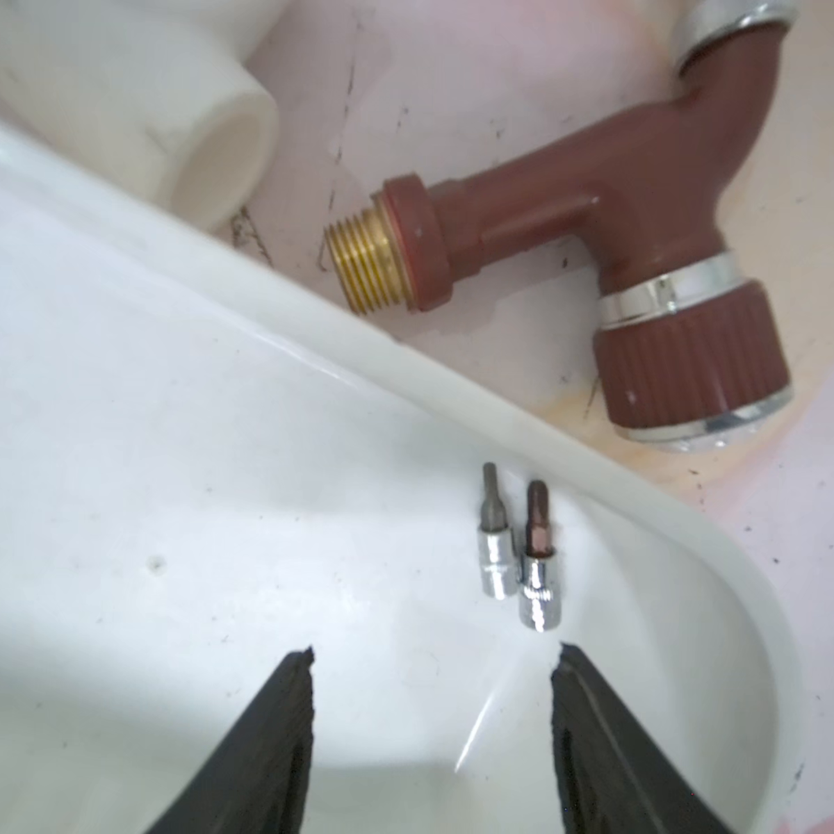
1. If I stand where the camera is, which way do I move my hand to go from the brown tap at pixel (626, 183) to the white pipe fitting at pixel (126, 76), left or right?
Left
2. Relative to the brown tap at pixel (626, 183), is a leftward gripper move in the camera view a move away from or toward it?
Away from
3. If you read the photo like a line of English text, does the white pipe fitting at pixel (126, 76) come before or after the middle?
Before
